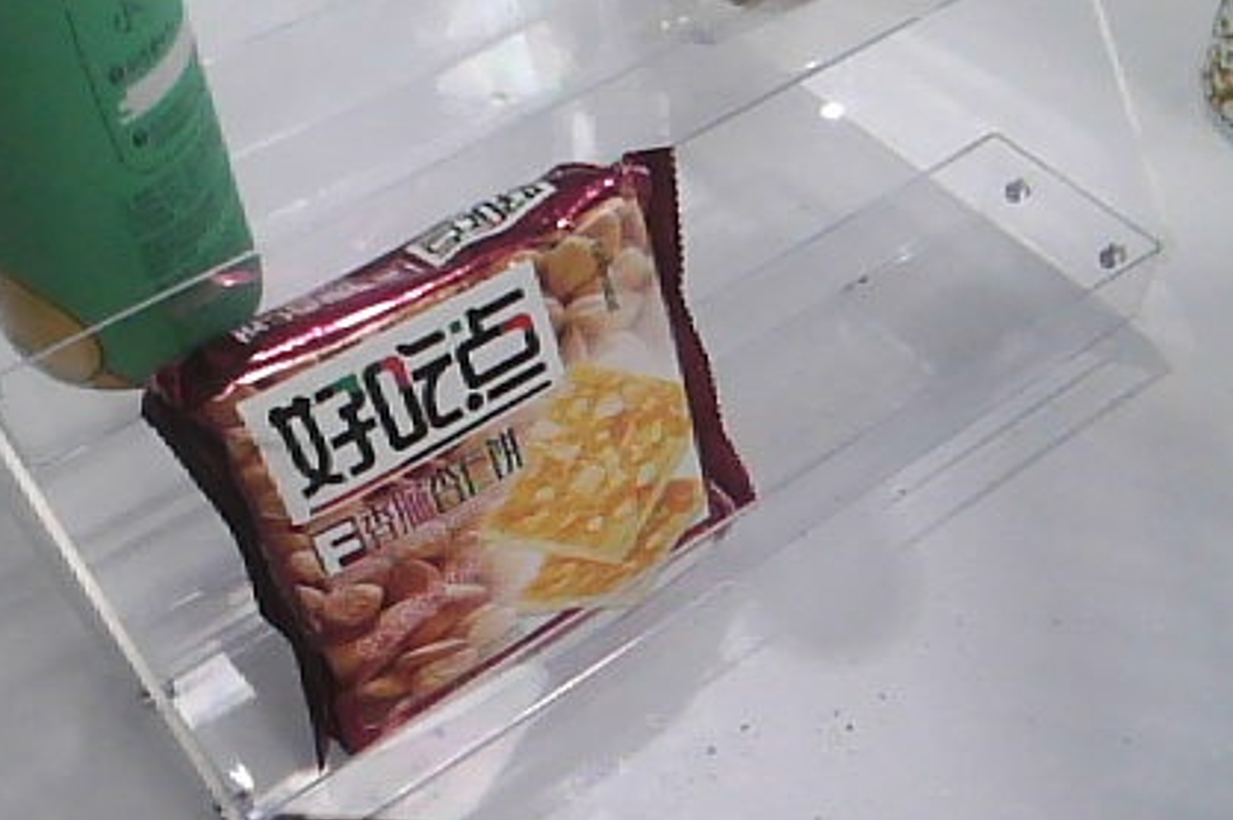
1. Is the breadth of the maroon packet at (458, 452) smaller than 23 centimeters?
Yes
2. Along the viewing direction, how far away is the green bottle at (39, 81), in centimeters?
29 centimeters
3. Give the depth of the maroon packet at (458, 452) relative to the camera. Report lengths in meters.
0.36 meters
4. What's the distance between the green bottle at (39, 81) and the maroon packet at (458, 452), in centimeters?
12 centimeters
